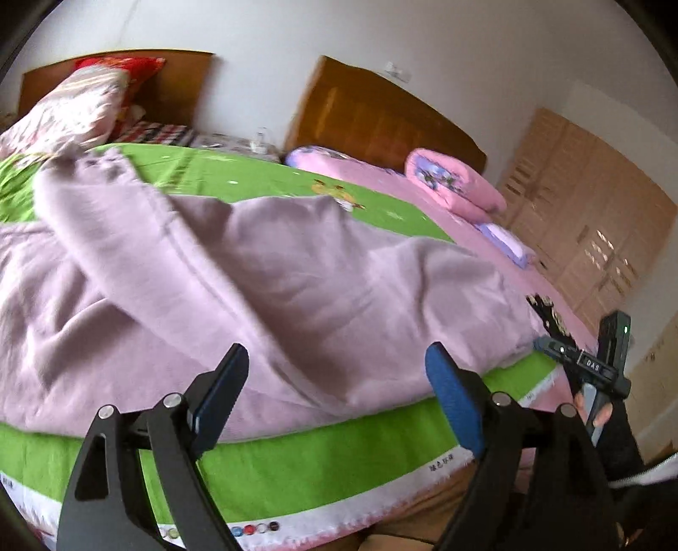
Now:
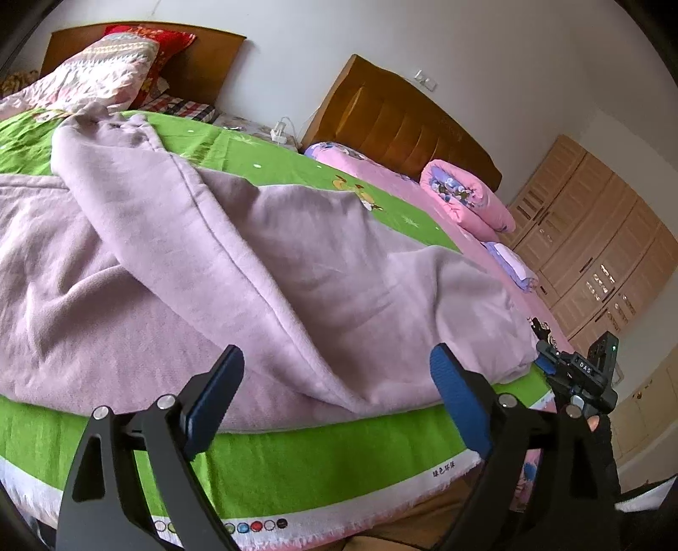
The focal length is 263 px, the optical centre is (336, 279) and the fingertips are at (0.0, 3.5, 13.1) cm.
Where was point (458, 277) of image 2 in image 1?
[445, 266]
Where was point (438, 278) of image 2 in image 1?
[423, 269]
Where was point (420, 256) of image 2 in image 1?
[402, 250]
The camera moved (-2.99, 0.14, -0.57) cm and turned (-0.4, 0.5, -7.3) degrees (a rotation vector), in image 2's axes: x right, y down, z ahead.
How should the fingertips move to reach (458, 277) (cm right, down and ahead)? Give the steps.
Match in image 1: (445, 266)
Lens distortion: too large to triangulate
Depth: about 32.5 cm
Right of the camera: about 16.2 cm
Down from the camera: about -0.2 cm
Offset = (right, down, depth) - fingertips = (16.2, -0.2, 32.5) - (0.0, 3.5, 13.1) = (16.2, -3.7, 19.4) cm
Would closing now pinch that exact spot? no
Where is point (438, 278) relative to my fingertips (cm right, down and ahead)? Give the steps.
Match in image 1: (423, 269)
Lens distortion: too large to triangulate
Depth: about 30.5 cm
Right of the camera: about 12.5 cm
Down from the camera: about -0.1 cm
Offset = (right, down, depth) - fingertips = (12.5, -0.1, 30.5) - (0.0, 3.5, 13.1) = (12.5, -3.6, 17.4) cm
Would closing now pinch that exact spot? no
